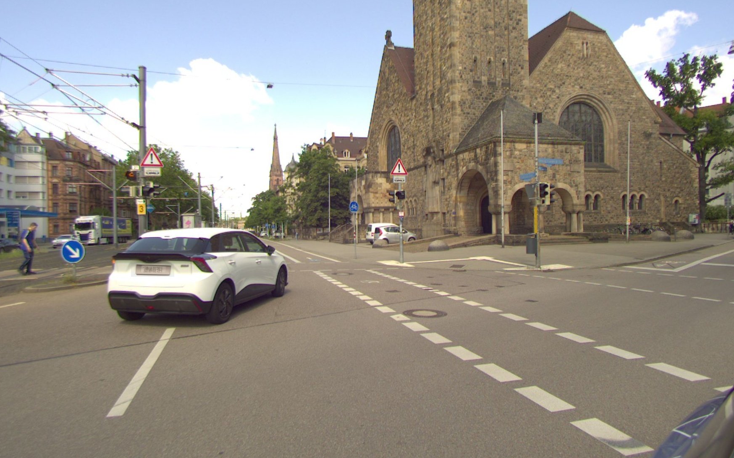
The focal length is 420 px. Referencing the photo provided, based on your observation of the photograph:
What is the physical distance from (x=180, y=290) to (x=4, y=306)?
5.03m

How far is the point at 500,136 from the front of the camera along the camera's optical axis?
26.9 m

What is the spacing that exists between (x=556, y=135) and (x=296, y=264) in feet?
67.0

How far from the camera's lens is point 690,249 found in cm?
2212

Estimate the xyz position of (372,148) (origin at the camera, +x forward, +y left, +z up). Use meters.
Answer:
(51.00, -0.61, 9.48)

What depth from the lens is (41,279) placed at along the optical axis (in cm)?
1228

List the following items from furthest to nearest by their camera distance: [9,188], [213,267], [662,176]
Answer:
[9,188], [662,176], [213,267]

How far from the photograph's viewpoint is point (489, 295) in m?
9.16

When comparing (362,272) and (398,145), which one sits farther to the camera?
(398,145)

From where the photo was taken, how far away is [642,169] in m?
40.0

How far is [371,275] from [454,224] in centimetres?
2040

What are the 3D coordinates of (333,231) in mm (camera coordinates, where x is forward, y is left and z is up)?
(46527, 3736, -295)

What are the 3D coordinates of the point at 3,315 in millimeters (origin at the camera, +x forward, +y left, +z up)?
(7158, 6430, -1471)

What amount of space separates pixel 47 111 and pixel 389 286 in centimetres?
1473

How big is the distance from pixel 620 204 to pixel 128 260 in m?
42.8

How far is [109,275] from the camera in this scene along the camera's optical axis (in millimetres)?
6098

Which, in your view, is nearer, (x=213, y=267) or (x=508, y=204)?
(x=213, y=267)

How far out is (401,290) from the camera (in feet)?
32.9

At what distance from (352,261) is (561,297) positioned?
40.8 ft

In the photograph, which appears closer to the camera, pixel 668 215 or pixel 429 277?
pixel 429 277

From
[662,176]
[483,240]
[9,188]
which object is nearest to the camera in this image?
[483,240]

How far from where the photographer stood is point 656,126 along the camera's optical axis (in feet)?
133

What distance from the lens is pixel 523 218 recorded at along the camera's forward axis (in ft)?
112
